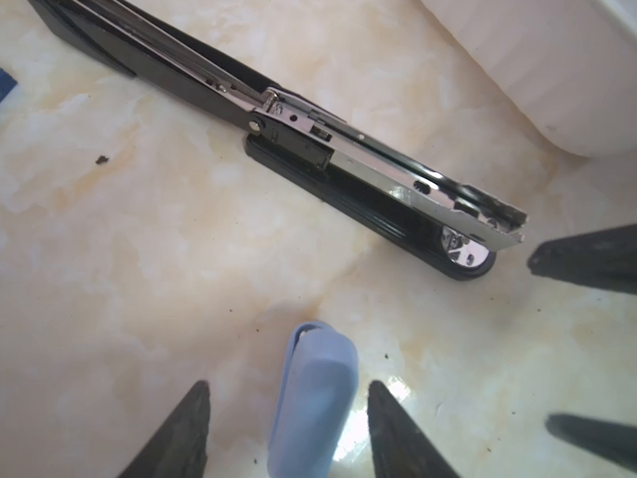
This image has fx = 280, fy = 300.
**Estimate depth: the spot at column 283, row 16. I need it in mm.**
About 183 millimeters.

**Has the spot at column 238, row 6 got more than 78 millimeters of space between it and the camera?**
Yes.

**What's the distance from my viewpoint to the spot at column 44, row 118? I need it in mm.**
About 137 millimeters.

**Camera distance of the spot at column 351, row 152? I need it in mm.**
About 140 millimeters.

**Please estimate how far the spot at column 238, row 6 lies from the spot at column 283, row 16. I need it in mm.**
About 30 millimeters.

**The spot at column 82, row 148 from the spot at column 351, row 152, distance? I need it in mm.**
About 144 millimeters.

**How far into the scene is the spot at column 0, row 116, counting from the camera? I need it in mm.**
About 132 millimeters.

**What's the camera depth reading for the spot at column 82, row 148? I need it in mm.**
About 138 millimeters.

